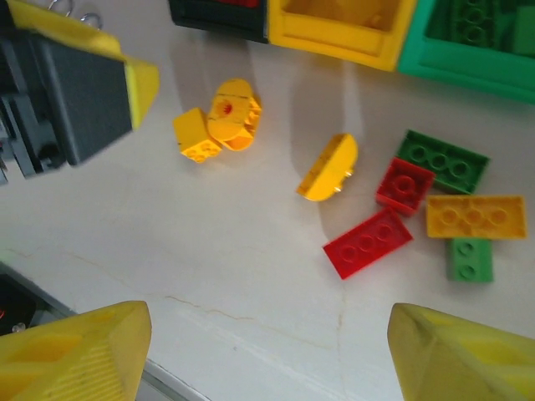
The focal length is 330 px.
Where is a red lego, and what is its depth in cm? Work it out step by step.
Pixel: (381, 234)
Edges: (333, 264), (402, 222)
Size in pixels = sqrt((402 - 333)**2 + (264 - 222)**2) = 81 px
Physical size ~ 6.3 cm
Depth = focal length * physical size / size in pixels = 330 * 6.3 / 81 = 25.7 cm
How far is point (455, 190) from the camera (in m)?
0.25
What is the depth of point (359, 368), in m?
0.27
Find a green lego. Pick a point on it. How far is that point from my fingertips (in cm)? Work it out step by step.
Where the fingertips would meet: pixel (270, 318), depth ~ 9.4 cm
Green lego: pixel (471, 254), depth ~ 23.0 cm
Ahead = object depth - fingertip depth = 23.0 - 9.4 = 13.6 cm
Right of the fingertips ~ 14.3 cm
Down from the fingertips ~ 0.4 cm
Distance = sqrt(ahead**2 + right**2 + down**2) = sqrt(13.6**2 + 14.3**2 + 0.4**2) = 19.7 cm
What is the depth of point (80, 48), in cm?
14.6
